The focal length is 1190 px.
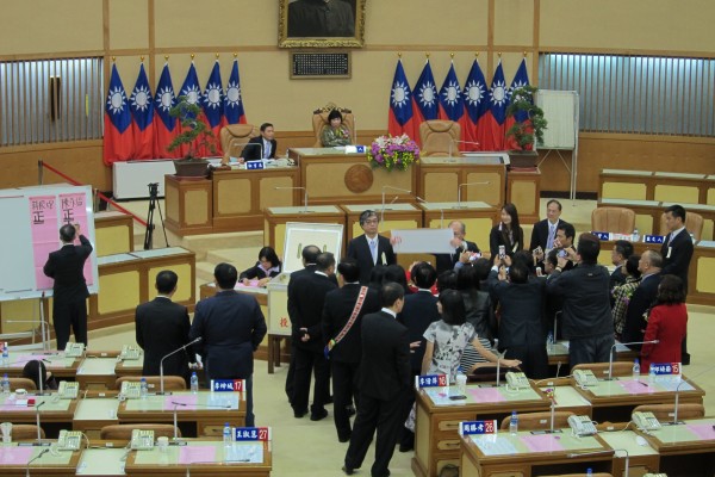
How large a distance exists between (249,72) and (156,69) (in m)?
1.44

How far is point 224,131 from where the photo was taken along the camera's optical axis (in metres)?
16.8

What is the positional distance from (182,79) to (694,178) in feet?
25.5

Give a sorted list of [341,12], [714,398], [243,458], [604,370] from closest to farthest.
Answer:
[243,458], [604,370], [714,398], [341,12]

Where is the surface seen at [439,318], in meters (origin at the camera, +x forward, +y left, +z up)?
(8.84, -0.61, -0.60)

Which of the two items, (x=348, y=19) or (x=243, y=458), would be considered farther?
(x=348, y=19)

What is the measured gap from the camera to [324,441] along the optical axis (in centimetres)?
945

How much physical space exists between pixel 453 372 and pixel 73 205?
4892 mm

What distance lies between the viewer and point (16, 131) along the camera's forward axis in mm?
16781

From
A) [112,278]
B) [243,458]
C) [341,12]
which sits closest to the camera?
[243,458]

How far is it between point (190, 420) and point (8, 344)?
4494mm

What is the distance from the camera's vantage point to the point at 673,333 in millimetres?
9484

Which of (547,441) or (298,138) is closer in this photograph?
(547,441)

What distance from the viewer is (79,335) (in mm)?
11281

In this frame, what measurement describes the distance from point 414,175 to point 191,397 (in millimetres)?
8150

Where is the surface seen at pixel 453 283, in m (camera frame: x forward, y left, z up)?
(9.36, -0.76, -0.35)

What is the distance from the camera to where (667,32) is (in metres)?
18.4

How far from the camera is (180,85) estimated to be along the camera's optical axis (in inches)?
720

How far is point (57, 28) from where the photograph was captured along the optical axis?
55.6ft

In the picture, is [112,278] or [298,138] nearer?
[112,278]

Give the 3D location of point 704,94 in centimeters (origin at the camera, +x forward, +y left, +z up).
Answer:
(1841, -538, 222)

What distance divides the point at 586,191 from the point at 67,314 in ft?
33.7

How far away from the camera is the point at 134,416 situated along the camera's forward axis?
315 inches
